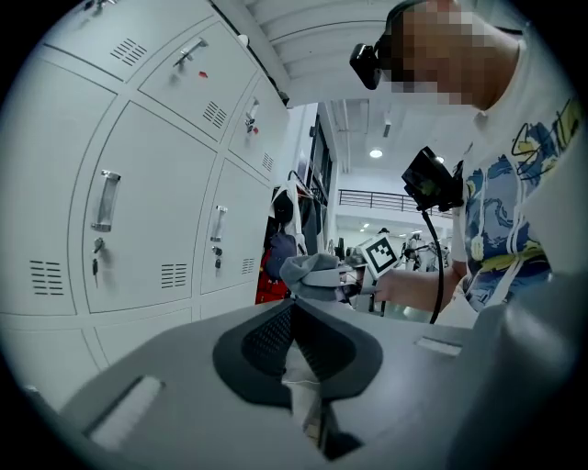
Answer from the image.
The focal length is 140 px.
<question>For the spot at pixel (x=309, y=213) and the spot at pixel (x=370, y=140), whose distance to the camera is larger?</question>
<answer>spot at pixel (x=370, y=140)</answer>
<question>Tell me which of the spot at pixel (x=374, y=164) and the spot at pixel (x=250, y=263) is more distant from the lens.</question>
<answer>spot at pixel (x=374, y=164)</answer>
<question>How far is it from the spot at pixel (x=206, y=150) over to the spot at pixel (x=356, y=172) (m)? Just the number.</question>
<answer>6.77</answer>
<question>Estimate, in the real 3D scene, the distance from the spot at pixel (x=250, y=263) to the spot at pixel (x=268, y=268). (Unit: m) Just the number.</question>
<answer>0.47</answer>
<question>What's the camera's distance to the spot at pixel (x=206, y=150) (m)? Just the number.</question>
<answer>0.31</answer>
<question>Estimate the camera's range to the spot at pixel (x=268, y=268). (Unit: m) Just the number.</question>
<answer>1.01</answer>
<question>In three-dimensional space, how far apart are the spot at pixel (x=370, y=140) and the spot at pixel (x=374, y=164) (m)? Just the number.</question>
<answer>1.40</answer>
